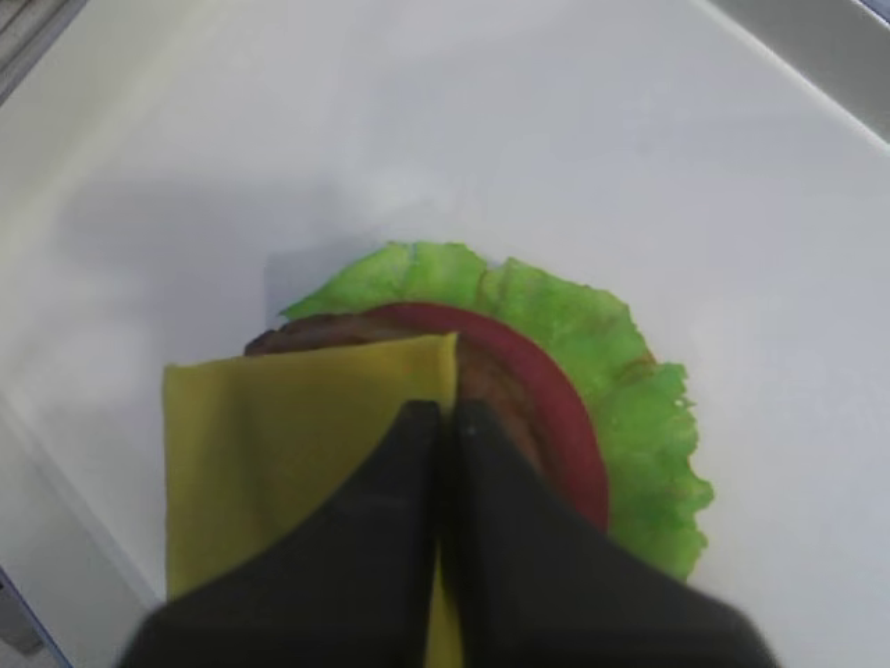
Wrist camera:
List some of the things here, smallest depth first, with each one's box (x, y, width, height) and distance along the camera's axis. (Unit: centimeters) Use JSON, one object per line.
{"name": "brown burger patty", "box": [245, 315, 315, 173], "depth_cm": 14.4}
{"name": "red tomato slice", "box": [369, 302, 240, 230], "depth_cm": 14.7}
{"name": "green lettuce leaf", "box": [284, 242, 429, 336], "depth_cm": 15.3}

